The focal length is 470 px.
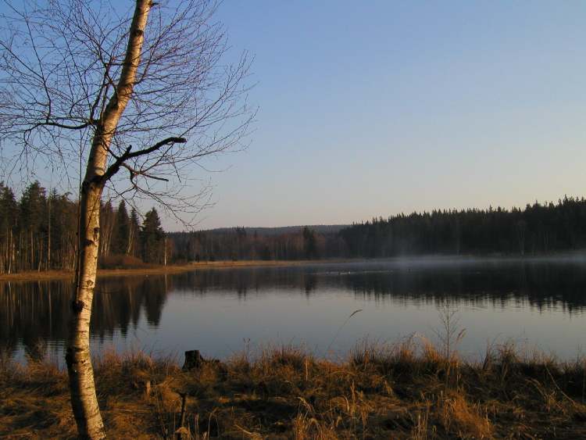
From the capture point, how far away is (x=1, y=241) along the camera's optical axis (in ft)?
170

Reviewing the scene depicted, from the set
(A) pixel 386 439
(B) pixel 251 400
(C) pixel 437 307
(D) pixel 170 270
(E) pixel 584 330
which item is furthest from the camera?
(D) pixel 170 270

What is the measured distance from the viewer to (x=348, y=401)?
5793 mm

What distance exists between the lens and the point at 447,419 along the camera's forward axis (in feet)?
16.8

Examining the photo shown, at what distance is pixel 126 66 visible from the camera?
4.10m

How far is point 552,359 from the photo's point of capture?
27.1 feet

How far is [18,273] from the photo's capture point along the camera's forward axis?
175 ft

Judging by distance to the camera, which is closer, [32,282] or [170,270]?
[32,282]

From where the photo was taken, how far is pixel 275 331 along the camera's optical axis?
59.0 feet

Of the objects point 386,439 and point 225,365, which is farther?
point 225,365

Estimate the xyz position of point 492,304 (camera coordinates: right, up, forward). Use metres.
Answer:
(10.51, -4.44, 24.77)

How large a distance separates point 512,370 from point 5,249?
59.2 m

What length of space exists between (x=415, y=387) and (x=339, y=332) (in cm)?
1004

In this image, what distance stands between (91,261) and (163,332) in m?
15.8

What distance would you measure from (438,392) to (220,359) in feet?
24.6

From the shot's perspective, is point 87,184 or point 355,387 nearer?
point 87,184

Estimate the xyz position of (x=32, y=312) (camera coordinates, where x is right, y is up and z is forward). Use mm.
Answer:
(-13740, -4862, 24812)

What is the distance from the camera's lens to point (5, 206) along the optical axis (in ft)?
165

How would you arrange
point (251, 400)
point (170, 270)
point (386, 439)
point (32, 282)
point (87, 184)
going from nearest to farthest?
point (87, 184)
point (386, 439)
point (251, 400)
point (32, 282)
point (170, 270)

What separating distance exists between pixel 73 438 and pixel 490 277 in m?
45.0

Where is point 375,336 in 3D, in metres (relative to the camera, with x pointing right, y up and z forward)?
(2.77, -3.91, 15.80)

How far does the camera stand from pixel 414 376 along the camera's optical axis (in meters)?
7.39

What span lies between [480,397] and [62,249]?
64.9 m
